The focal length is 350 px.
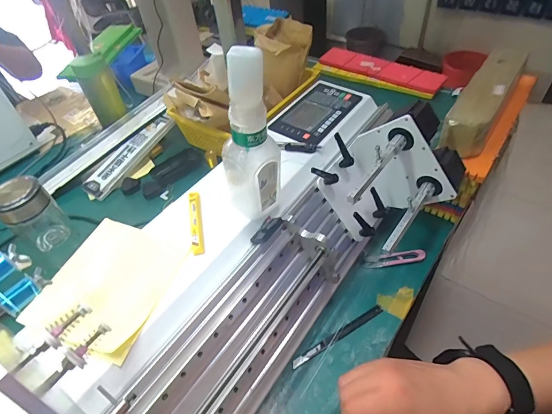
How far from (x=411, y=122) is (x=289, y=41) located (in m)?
0.412

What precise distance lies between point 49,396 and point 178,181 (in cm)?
47.9

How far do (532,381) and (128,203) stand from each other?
26.46 inches

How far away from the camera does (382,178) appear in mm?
537

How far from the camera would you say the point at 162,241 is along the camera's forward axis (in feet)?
1.452

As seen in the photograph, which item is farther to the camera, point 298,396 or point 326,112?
point 326,112

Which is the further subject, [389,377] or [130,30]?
[130,30]

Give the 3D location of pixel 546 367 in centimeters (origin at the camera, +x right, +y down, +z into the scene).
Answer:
(26.7, 15.8, 34.5)

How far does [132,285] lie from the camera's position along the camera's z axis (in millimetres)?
415

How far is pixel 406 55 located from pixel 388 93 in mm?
1312

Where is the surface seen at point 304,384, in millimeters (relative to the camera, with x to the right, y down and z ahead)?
(36, 226, 444)

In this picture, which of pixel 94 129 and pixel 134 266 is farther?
pixel 94 129

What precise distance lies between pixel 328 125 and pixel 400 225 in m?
0.214

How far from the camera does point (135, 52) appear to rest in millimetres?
1048

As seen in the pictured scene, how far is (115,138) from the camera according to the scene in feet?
2.561

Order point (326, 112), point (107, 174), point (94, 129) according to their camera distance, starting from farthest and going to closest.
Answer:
1. point (94, 129)
2. point (107, 174)
3. point (326, 112)

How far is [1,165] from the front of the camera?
787 millimetres

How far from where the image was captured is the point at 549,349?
0.369 metres

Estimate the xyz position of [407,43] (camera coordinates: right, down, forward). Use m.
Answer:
(0.777, -0.963, 2.060)

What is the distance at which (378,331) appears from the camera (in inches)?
19.09

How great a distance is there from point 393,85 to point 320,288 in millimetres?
615

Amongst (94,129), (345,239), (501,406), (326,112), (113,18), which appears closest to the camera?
(501,406)

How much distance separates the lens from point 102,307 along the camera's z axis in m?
0.397
